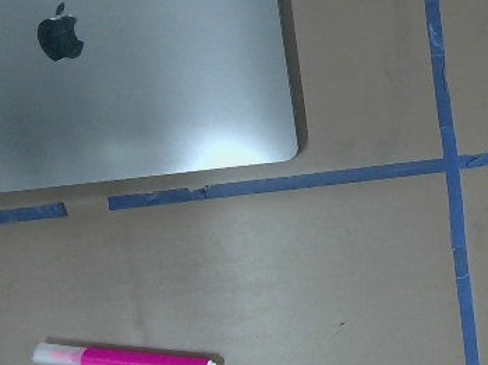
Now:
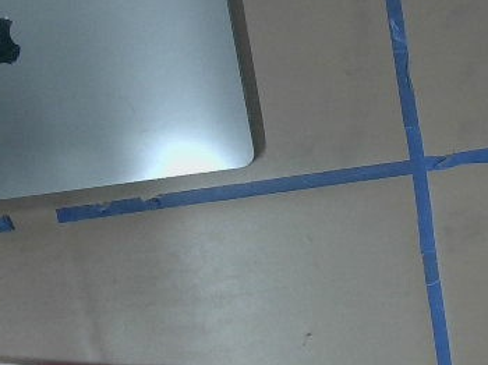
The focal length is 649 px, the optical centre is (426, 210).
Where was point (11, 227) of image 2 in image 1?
[65, 214]
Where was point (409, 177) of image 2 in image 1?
[442, 175]
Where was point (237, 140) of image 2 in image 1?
[282, 135]
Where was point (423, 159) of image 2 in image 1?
[456, 158]
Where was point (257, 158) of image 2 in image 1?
[300, 152]
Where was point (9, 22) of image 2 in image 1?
[73, 20]
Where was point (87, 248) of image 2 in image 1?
[135, 235]
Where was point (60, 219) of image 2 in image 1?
[111, 207]
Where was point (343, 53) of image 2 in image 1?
[384, 56]
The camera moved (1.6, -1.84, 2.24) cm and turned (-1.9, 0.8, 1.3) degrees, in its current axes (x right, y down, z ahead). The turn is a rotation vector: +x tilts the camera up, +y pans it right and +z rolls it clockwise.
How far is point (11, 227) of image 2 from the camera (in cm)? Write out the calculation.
Match in image 1: (65, 214)
Lens distortion: small
Without the rotation = (65, 214) rotated by (1.9, -0.8, -1.3) degrees = (53, 201)
Parallax in x = 53 - 11 = 42 px
Pixels from centre = 53 - 426 = -373 px
Depth = (focal length * move right - pixels from centre * move ahead) / parallax = (649 * 1.6 - (-373) * 2.24) / 42 = (1038.4 - (-835.52)) / 42 = 1873.92 / 42 = 44.6 cm
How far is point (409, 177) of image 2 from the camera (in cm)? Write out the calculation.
Match in image 1: (442, 175)
Lens distortion: small
Without the rotation = (442, 175) rotated by (1.9, -0.8, -1.3) degrees = (432, 153)
Parallax in y = 153 - 177 = -24 px
Pixels from centre = 153 - 210 = -57 px
Depth = (focal length * move down - pixels from centre * move ahead) / parallax = (649 * (-1.84) - (-57) * 2.24) / (-24) = (-1194.16 - (-127.68)) / (-24) = -1066.48 / (-24) = 44.4 cm
